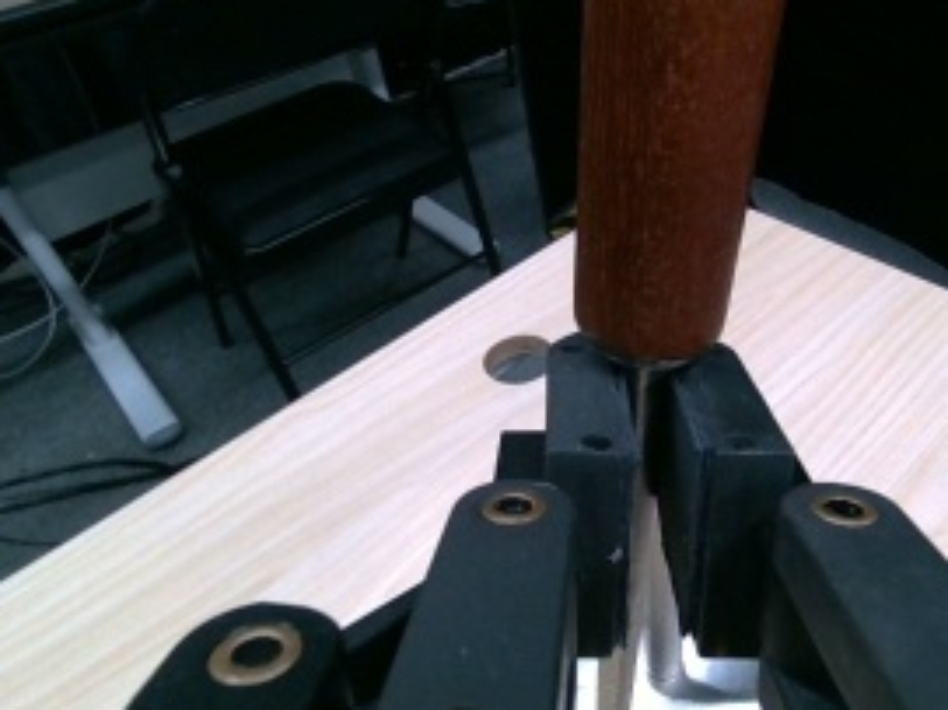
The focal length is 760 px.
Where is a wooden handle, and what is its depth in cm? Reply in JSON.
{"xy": [680, 29], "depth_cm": 7.7}
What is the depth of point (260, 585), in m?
0.41
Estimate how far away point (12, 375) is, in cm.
161.3
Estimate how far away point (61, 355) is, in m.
1.65
